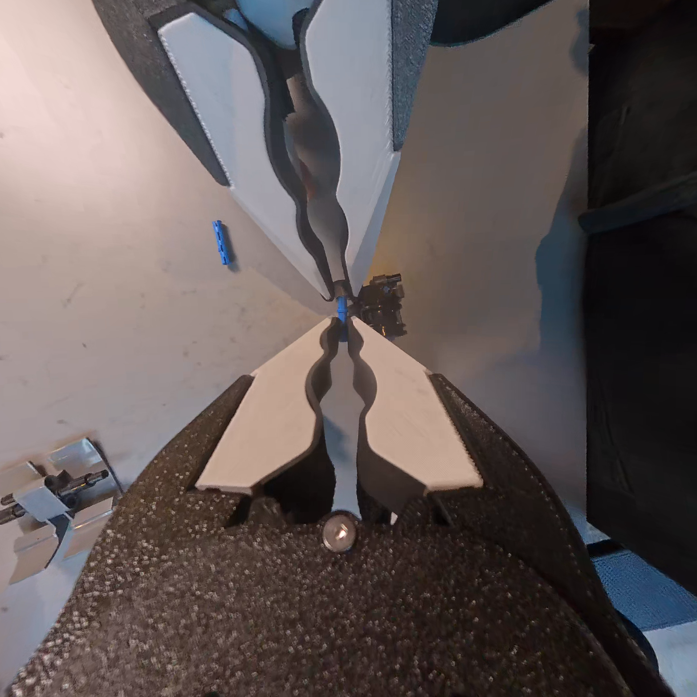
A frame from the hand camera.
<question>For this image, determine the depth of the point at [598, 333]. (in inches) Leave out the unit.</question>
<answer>7.0</answer>
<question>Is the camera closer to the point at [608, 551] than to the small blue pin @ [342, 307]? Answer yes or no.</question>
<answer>No</answer>
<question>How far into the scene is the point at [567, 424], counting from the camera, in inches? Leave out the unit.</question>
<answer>7.8</answer>
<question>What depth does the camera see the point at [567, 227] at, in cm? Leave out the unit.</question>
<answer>18.8</answer>
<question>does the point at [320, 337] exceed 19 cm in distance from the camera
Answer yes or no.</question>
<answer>No</answer>
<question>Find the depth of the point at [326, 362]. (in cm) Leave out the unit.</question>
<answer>10.4</answer>
